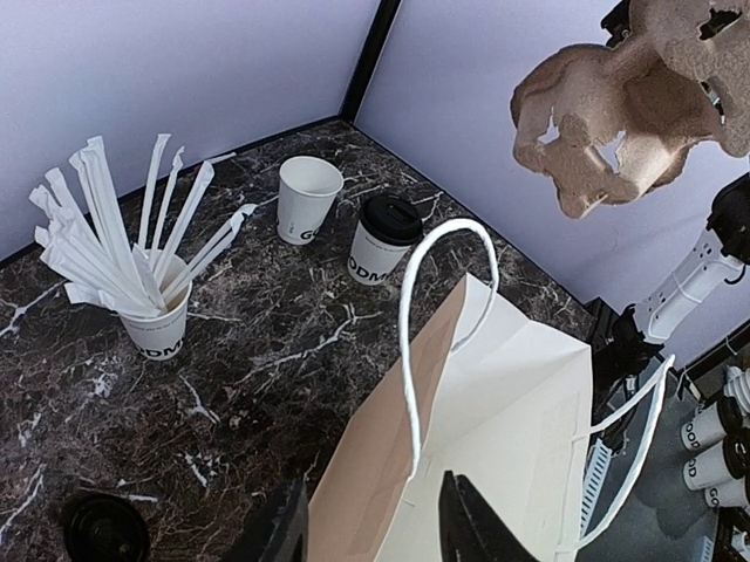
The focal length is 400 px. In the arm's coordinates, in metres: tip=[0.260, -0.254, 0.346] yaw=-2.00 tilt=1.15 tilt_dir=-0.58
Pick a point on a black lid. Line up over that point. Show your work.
Black lid: pixel (389, 217)
Spot straight below the gripper: (263, 545)
Offset right in the image ≈ 0.097 m
Offset up in the image ≈ 0.374 m
Image right, in the arm's axes = (cos(yaw), sin(yaw)) = (cos(-2.00), sin(-2.00)) = (-0.416, -0.909)
Image up, in the arm's axes = (-sin(yaw), cos(yaw)) = (0.909, -0.416)
Move = offset right × image right + offset up × image up = 0.097 × (-0.416, -0.909) + 0.374 × (0.909, -0.416) = (0.300, -0.244) m
Goal = tip + move = (0.260, -0.254) + (0.300, -0.244) = (0.560, -0.498) m
Distance to move = √(0.300² + (-0.244)²) = 0.387 m
Lined up already (within 0.02 m)? 0.387 ≥ 0.02, so no
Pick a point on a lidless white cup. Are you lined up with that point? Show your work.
Lidless white cup: pixel (157, 336)
Spot straight below the gripper: (263, 545)
Offset right in the image ≈ -0.135 m
Offset up in the image ≈ 0.177 m
Image right, in the arm's axes = (cos(yaw), sin(yaw)) = (cos(-2.00), sin(-2.00)) = (-0.416, -0.909)
Image up, in the arm's axes = (-sin(yaw), cos(yaw)) = (0.909, -0.416)
Move = offset right × image right + offset up × image up = -0.135 × (-0.416, -0.909) + 0.177 × (0.909, -0.416) = (0.217, 0.049) m
Goal = tip + move = (0.260, -0.254) + (0.217, 0.049) = (0.477, -0.205) m
Distance to move = √(0.217² + 0.049²) = 0.222 m
Lined up (within 0.02 m)? 0.222 ≥ 0.02, so no
